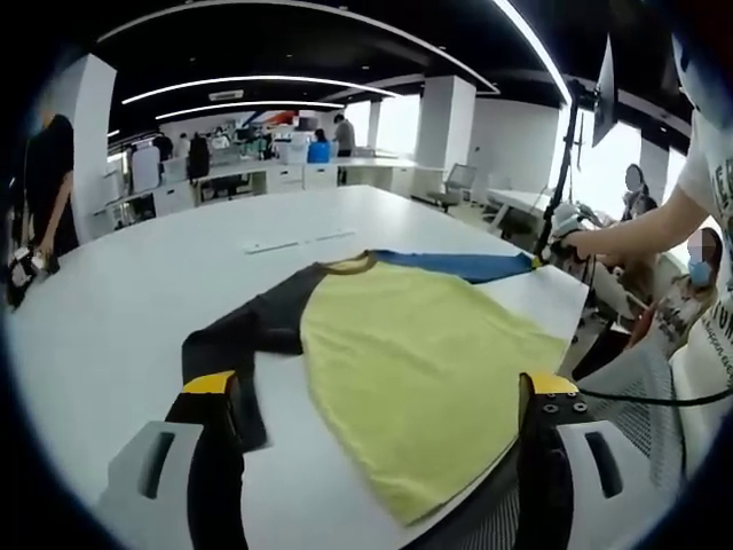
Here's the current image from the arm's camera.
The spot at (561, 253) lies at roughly 45.2 cm from the camera.
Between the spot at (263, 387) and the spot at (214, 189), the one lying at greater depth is the spot at (214, 189).
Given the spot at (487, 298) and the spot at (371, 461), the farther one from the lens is the spot at (487, 298).
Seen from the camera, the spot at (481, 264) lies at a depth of 55.4 cm.
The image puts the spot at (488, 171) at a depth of 463.3 cm.
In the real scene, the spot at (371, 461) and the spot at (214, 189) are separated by 351.9 cm, point to point.
